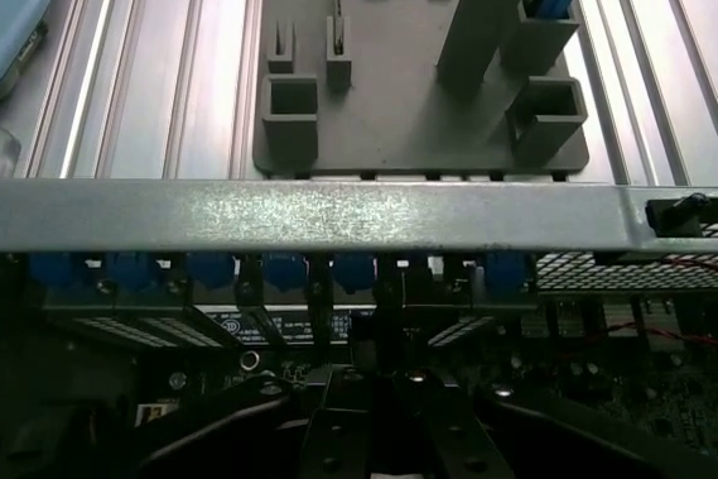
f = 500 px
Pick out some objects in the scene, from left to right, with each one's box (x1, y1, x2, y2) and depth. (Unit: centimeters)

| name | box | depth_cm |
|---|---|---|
| blue plastic clip | [28, 253, 88, 288] | 13.0 |
| blue plastic clip | [105, 253, 162, 291] | 13.3 |
| blue plastic clip | [185, 253, 235, 289] | 13.3 |
| blue plastic clip | [262, 253, 308, 292] | 13.5 |
| blue plastic clip | [332, 253, 376, 293] | 13.7 |
| blue plastic clip | [483, 250, 531, 294] | 13.9 |

